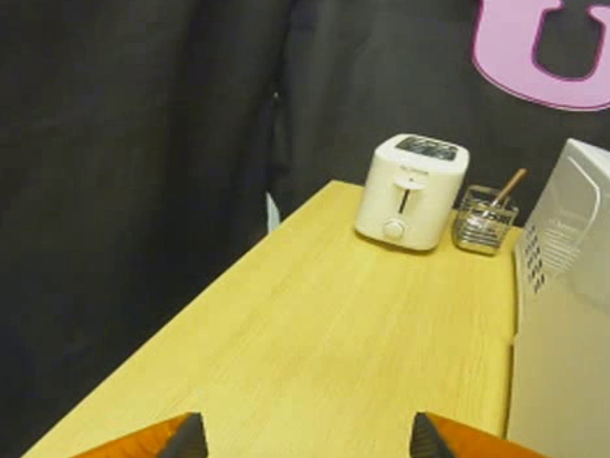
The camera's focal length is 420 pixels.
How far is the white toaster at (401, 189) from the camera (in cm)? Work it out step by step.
Actual size ≈ 11.9 cm
Endpoints: (366, 181), (453, 203)
Size in pixels = √((453 - 366)² + (203 - 181)²) = 90 px
Distance = focal length · actual size / size in pixels = 420 · 11.9 / 90 = 55.5 cm
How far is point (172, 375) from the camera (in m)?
0.330
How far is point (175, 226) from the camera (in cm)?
62.1
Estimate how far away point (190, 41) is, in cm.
46.1
